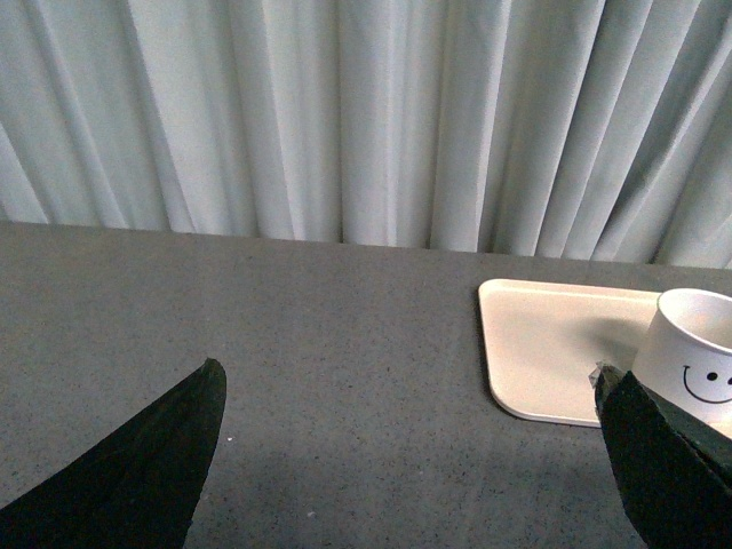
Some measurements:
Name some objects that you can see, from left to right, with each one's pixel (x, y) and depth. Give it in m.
1. beige tray: [543, 341]; 0.493 m
2. gray curtain: [595, 129]; 0.542 m
3. white smiley mug: [684, 356]; 0.350 m

